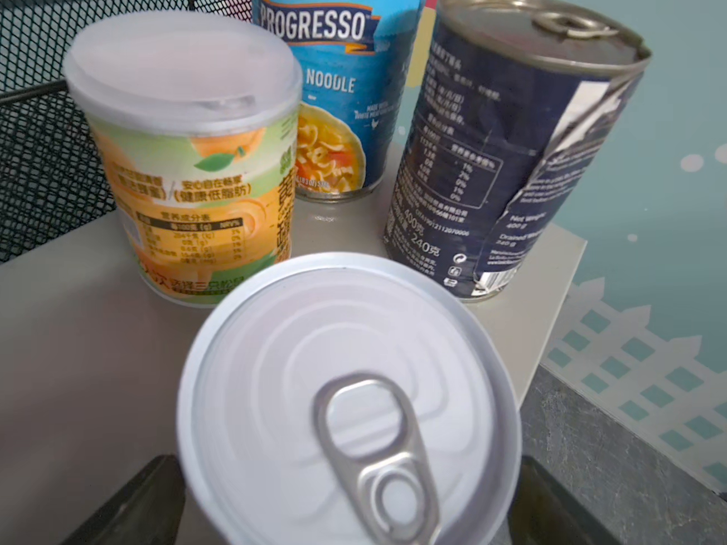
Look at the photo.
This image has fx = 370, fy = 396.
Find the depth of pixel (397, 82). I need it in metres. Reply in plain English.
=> From where the picture was taken, pixel (397, 82) is about 0.190 meters away.
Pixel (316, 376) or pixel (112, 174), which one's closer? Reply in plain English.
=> Comparing how far pixel (112, 174) and pixel (316, 376) are from the camera, the nearer is pixel (316, 376).
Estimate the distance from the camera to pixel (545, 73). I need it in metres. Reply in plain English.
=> The scene depth at pixel (545, 73) is 0.115 meters.
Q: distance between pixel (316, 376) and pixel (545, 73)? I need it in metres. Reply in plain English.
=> The distance of pixel (316, 376) from pixel (545, 73) is about 0.106 meters.
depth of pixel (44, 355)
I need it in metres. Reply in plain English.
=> Pixel (44, 355) sits 0.135 meters from the camera.
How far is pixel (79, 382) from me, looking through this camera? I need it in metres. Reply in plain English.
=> The scene depth at pixel (79, 382) is 0.131 meters.
